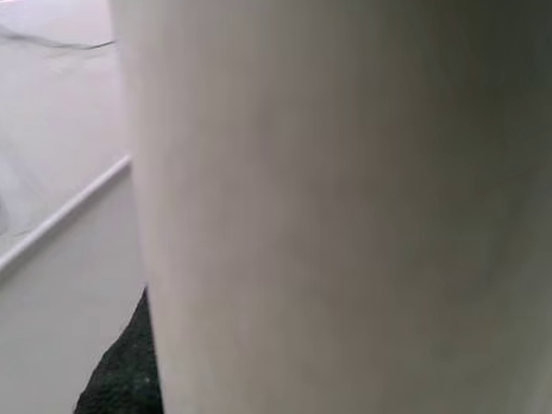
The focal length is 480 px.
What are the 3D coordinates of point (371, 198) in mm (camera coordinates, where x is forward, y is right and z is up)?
(46, 9, 1)

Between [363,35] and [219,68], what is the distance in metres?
0.014

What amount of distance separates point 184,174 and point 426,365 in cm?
3.4

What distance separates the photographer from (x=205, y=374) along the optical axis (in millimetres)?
59

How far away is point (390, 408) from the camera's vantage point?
5.5cm

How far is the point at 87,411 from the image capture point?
0.067 metres

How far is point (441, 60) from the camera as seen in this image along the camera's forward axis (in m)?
0.042

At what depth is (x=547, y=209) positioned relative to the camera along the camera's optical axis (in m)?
0.048

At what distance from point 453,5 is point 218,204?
0.093 feet

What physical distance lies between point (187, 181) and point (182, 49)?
0.54 inches

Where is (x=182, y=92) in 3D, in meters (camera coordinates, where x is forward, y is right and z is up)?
(0.049, -0.010, 0.012)

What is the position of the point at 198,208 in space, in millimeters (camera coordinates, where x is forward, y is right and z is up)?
(52, -9, 0)

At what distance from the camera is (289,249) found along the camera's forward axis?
0.050 meters

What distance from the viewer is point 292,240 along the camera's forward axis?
50mm

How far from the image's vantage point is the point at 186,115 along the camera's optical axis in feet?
0.164

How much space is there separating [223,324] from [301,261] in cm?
1.3

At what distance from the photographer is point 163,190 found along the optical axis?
5.5 cm
